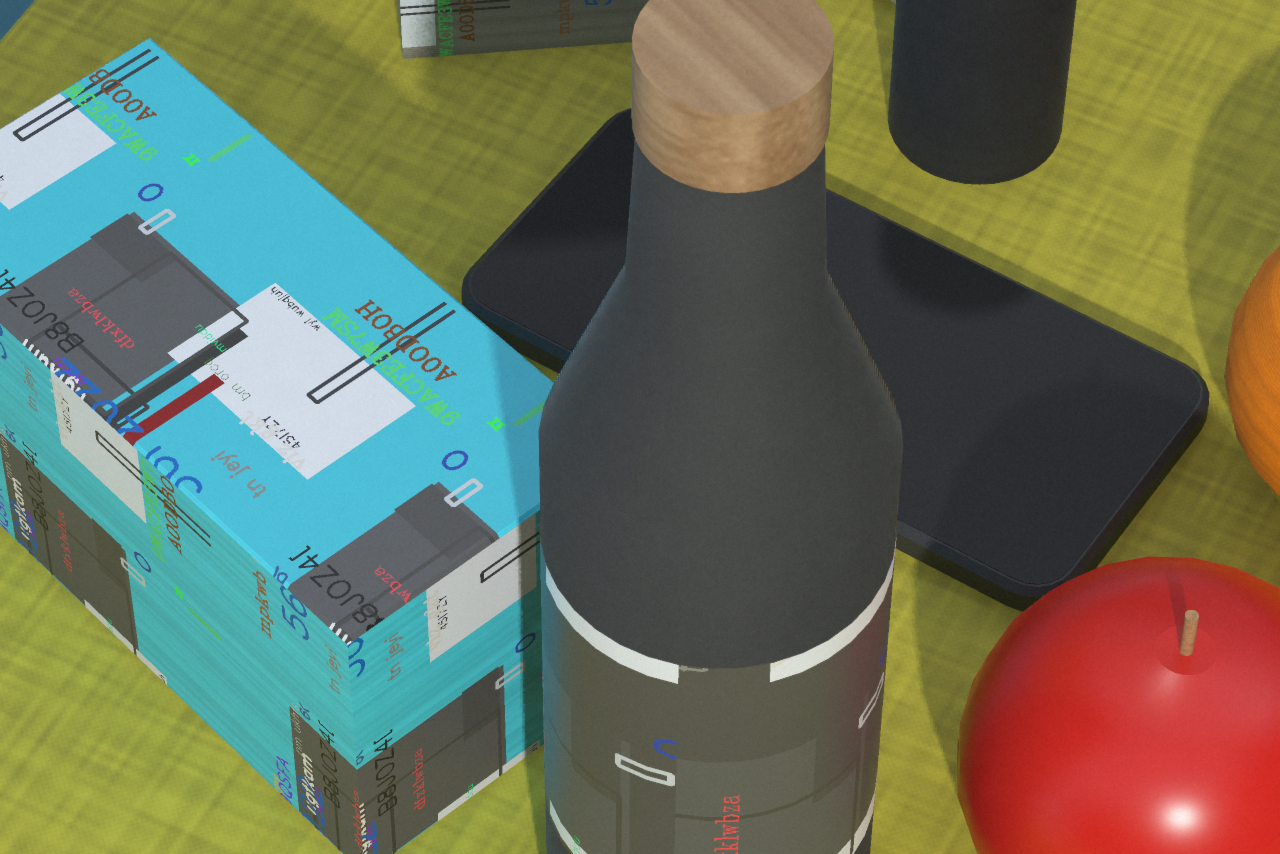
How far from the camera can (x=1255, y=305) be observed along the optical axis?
87.2cm

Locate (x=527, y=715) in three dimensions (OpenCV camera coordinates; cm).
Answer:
(-2.1, 5.5, 85.0)

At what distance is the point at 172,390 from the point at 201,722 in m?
0.08

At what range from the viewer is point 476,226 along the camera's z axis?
3.112ft

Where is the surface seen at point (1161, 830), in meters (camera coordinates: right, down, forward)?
(0.091, 0.071, 0.780)

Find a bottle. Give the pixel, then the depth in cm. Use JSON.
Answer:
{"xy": [719, 476], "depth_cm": 70.4}

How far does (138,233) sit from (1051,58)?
8.10 inches

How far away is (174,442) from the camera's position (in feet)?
2.67

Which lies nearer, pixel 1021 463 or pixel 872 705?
pixel 872 705

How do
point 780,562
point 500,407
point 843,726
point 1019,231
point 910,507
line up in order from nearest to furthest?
point 780,562
point 843,726
point 500,407
point 910,507
point 1019,231

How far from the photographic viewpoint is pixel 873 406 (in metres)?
0.72

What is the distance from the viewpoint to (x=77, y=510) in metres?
0.86

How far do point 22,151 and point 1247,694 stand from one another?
0.26 metres

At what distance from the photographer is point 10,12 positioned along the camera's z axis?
1.75 metres

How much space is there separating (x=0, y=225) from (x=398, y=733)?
12.6 cm

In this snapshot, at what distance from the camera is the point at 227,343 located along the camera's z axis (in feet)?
2.72

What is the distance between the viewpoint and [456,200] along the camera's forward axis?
3.127 feet

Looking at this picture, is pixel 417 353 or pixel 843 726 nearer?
pixel 843 726
